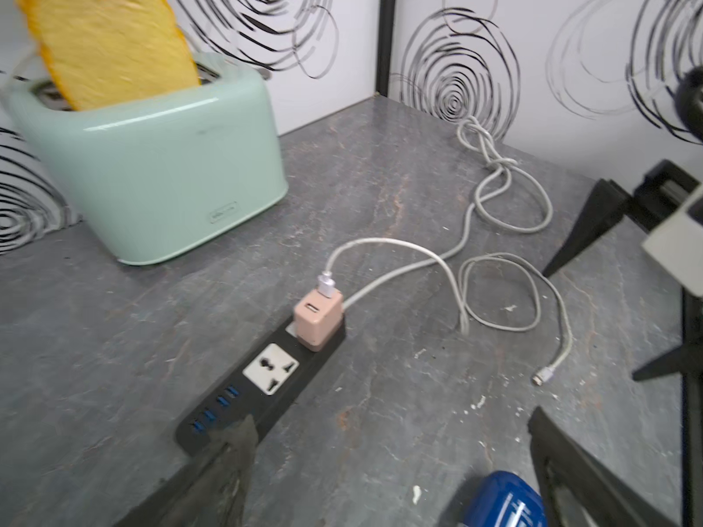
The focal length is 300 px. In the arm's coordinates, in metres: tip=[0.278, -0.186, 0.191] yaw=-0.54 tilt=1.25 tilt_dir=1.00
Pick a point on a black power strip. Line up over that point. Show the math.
Black power strip: pixel (235, 399)
Where the gripper would land: (367, 516)
Error right in the picture ≈ -0.113 m
Error up in the picture ≈ 0.066 m
Picture right, in the arm's axes = (cos(yaw), sin(yaw)) = (cos(-0.54), sin(-0.54)) = (0.858, -0.514)
Picture up, in the arm's axes = (-sin(yaw), cos(yaw)) = (0.514, 0.858)
Move = error right × picture right + error up × picture up = -0.113 × (0.858, -0.514) + 0.066 × (0.514, 0.858) = (-0.063, 0.115) m
Target = tip + move = (0.278, -0.186) + (-0.063, 0.115) = (0.215, -0.071) m
Distance to move = √((-0.063)² + 0.115²) = 0.131 m
Lined up before the move (within 0.02 m)? 0.131 ≥ 0.02, so no
